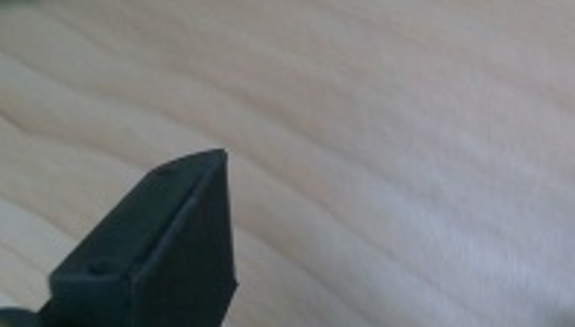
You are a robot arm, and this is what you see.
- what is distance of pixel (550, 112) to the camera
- 13.6 centimeters
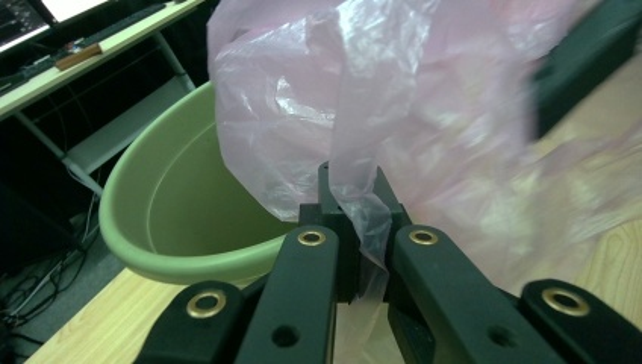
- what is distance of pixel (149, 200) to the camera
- 22.6 centimeters
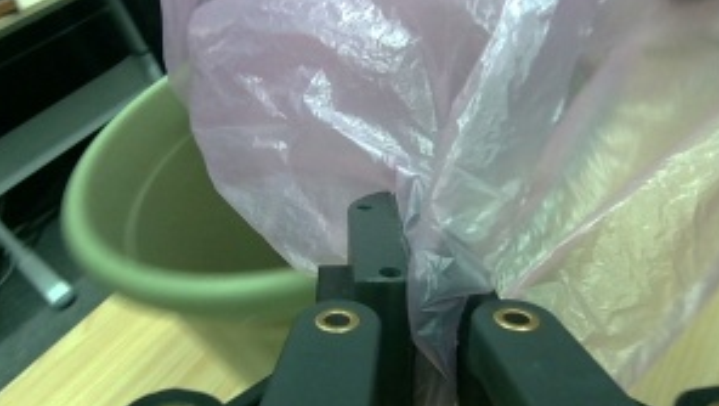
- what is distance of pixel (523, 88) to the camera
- 10.5 centimeters
